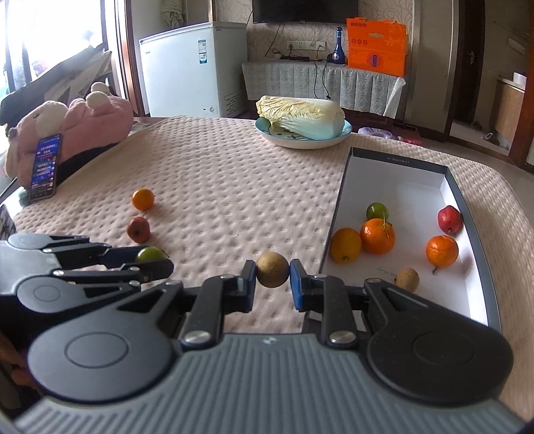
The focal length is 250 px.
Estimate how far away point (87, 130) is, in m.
0.440
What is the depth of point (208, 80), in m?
1.676
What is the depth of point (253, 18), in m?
1.753
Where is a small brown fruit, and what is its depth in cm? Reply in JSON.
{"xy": [273, 269], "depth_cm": 12.7}
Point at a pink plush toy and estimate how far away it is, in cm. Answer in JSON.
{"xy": [77, 134], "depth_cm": 42.8}
